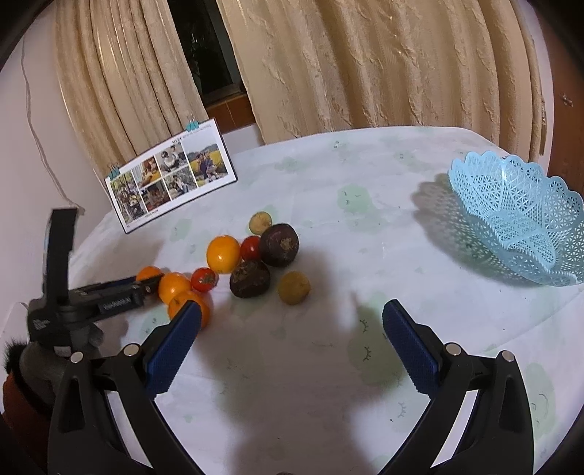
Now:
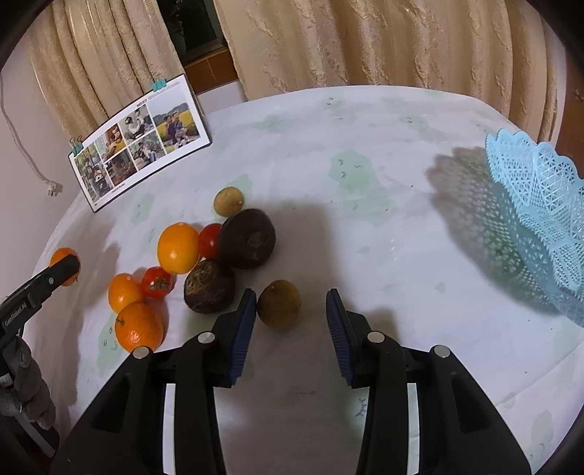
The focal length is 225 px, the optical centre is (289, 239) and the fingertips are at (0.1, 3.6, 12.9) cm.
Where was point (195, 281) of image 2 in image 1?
[241, 272]
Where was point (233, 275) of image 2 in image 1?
[268, 271]
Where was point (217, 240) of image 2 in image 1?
[256, 247]
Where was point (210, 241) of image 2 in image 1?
[251, 247]
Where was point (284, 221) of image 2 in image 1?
[304, 235]
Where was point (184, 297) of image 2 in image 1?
[229, 287]
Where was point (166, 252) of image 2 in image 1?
[215, 256]
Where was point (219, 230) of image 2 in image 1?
[258, 239]
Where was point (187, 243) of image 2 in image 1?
[231, 249]
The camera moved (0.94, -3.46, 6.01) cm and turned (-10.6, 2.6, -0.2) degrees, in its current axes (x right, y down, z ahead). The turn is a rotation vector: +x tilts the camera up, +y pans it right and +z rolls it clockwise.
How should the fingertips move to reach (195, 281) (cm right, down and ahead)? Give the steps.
Match in image 1: (241, 272)
Lens distortion: small
With the camera's turn undone = (241, 272) rotated by (10.6, -2.6, 0.2) degrees = (231, 230)
Shift in y = 230 - 281 = -51 px
Pixels from centre = 230 - 239 = -9 px
Depth = (focal length * move down - pixels from centre * move ahead) / shift = (225 * (-3.46) - (-9) * 6.01) / (-51) = (-778.5 - (-54.09)) / (-51) = -724.41 / (-51) = 14.2 cm
Right of the camera: about -6.4 cm
Down from the camera: about 2.8 cm
Offset = (right, down, depth) - fingertips = (-6.4, 2.8, 14.2) - (0.1, 3.6, 12.9) = (-6.5, -0.8, 1.3) cm
Between the fingers? no
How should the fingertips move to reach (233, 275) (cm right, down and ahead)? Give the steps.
Match in image 1: (268, 271)
Lens distortion: small
With the camera's turn undone = (268, 271) rotated by (10.6, -2.6, 0.2) degrees = (258, 229)
Shift in y = 229 - 275 = -46 px
Pixels from centre = 229 - 239 = -10 px
Depth = (focal length * move down - pixels from centre * move ahead) / shift = (225 * (-3.46) - (-10) * 6.01) / (-46) = (-778.5 - (-60.1)) / (-46) = -718.4 / (-46) = 15.6 cm
Right of the camera: about -4.0 cm
Down from the camera: about 2.6 cm
Offset = (right, down, depth) - fingertips = (-4.0, 2.6, 15.6) - (0.1, 3.6, 12.9) = (-4.1, -1.0, 2.7) cm
Between the fingers? no
